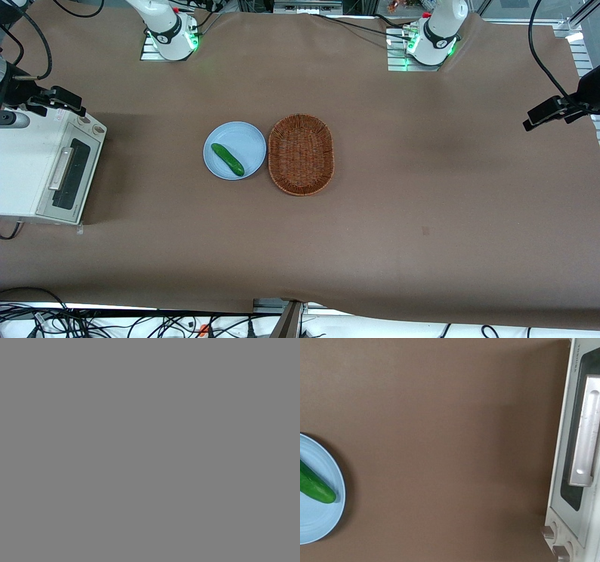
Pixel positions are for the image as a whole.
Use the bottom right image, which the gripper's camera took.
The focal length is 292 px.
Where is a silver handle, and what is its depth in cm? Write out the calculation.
Pixel: (586, 429)
Endpoints: (578, 486), (599, 375)
Size in the image = sqrt((599 - 578)**2 + (486 - 375)**2) = 113 px
True size ~ 13.3 cm
Distance = focal length * true size / size in the image = 292 * 13.3 / 113 = 34.4 cm
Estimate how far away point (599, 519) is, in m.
0.353
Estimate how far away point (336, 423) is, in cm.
53.4
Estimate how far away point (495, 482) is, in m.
0.555
